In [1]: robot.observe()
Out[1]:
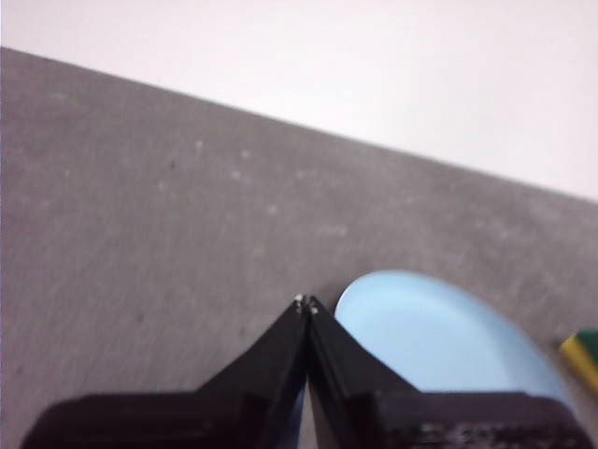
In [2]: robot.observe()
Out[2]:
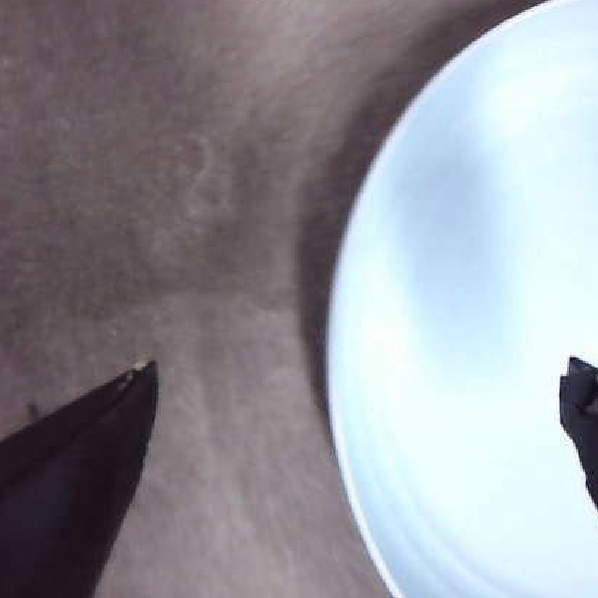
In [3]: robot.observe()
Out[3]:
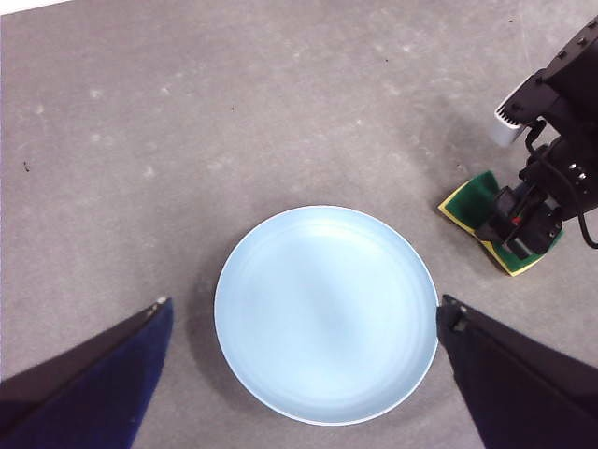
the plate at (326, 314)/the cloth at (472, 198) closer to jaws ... the plate
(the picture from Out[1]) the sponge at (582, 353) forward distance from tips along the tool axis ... 22.2 centimeters
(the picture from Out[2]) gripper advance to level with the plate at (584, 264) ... 7.4 centimeters
